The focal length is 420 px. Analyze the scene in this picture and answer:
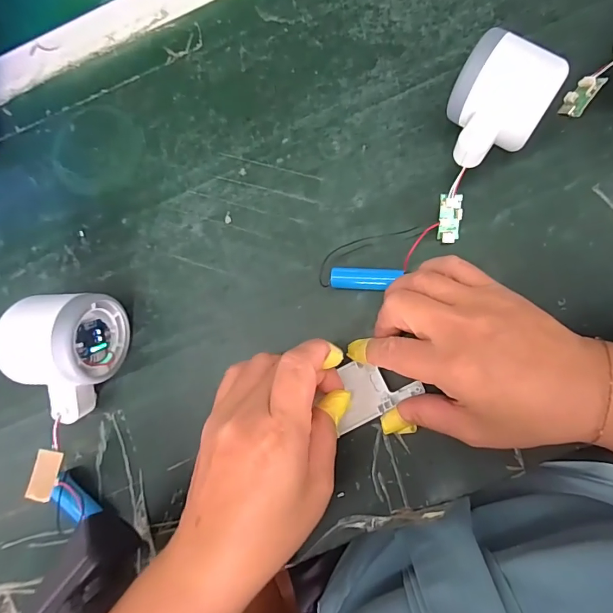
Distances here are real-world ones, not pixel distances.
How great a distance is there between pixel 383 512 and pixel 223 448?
0.122 meters

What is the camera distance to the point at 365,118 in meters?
0.296

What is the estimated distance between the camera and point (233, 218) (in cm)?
31.6

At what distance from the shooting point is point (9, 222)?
1.173 ft

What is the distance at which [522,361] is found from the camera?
0.202 meters

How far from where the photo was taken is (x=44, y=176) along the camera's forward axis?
0.354 metres

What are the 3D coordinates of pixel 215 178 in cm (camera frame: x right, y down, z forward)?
(-6.7, -9.8, 32.2)

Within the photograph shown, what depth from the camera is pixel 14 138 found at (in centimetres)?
36.2

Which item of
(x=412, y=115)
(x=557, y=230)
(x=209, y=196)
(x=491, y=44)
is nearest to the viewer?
(x=491, y=44)

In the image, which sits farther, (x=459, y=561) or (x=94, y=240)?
(x=94, y=240)

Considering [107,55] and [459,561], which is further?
[107,55]

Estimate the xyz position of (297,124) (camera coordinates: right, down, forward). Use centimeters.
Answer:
(-0.5, -13.8, 30.9)

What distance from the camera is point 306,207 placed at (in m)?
0.304

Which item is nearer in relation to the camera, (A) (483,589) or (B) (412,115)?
(A) (483,589)

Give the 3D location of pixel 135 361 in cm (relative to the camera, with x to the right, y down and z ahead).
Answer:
(-12.2, 3.8, 33.0)

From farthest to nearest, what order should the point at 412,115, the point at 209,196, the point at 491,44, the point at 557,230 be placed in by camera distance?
the point at 209,196, the point at 412,115, the point at 557,230, the point at 491,44

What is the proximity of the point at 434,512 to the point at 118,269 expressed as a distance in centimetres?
28.3

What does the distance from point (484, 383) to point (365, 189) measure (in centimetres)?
15.9

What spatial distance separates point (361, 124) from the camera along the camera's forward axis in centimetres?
29.7

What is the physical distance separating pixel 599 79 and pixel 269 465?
0.293m

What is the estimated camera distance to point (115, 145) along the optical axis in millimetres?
342

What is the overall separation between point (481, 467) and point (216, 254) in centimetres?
23.3

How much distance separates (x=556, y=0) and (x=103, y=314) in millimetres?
390
